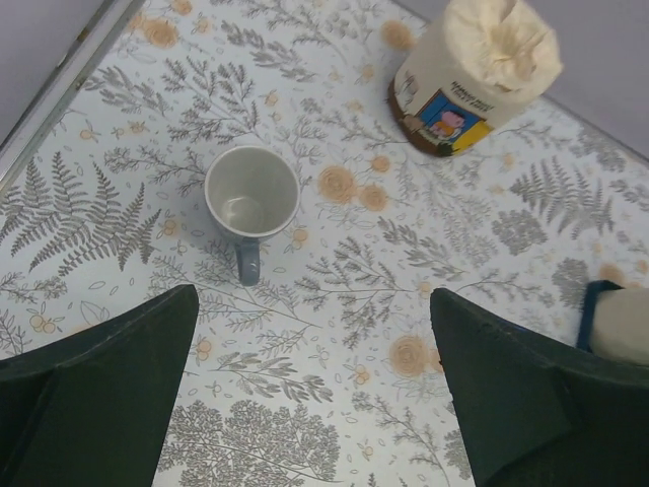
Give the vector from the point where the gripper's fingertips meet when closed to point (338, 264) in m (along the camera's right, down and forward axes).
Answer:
(0.022, -0.002, 0.233)

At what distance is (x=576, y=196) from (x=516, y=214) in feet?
0.323

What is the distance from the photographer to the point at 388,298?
391mm

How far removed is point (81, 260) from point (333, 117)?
0.887 feet

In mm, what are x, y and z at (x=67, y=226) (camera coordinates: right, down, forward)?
(-206, -17, 325)

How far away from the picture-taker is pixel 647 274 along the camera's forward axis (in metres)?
0.492

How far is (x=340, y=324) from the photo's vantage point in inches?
14.66

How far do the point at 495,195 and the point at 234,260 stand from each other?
0.300 metres

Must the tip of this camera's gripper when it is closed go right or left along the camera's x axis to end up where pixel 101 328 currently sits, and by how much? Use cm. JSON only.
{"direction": "left", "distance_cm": 5.3}

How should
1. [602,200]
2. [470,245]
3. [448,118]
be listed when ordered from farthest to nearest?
[602,200]
[470,245]
[448,118]

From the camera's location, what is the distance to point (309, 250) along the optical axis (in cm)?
37.8

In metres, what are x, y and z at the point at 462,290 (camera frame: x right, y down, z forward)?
(0.153, 0.045, 0.415)

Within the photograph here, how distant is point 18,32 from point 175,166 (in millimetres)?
157

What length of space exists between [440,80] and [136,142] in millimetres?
276

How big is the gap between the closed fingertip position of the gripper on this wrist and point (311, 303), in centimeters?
22.2

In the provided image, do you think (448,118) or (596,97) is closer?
(448,118)

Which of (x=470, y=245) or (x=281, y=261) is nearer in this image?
(x=281, y=261)

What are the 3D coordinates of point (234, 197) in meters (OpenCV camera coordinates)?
(-0.075, -0.045, 0.363)

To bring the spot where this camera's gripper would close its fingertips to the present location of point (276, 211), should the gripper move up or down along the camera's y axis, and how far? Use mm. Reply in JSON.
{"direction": "up", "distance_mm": 47}

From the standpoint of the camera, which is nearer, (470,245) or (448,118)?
(448,118)

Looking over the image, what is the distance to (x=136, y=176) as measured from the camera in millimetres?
348

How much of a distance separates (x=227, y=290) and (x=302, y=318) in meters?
0.072

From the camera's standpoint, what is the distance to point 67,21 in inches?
14.11

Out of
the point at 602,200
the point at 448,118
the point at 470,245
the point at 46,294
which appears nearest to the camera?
the point at 46,294

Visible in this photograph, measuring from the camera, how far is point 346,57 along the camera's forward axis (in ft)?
1.414

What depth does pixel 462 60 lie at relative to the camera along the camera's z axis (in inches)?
12.88

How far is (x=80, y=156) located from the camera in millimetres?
338
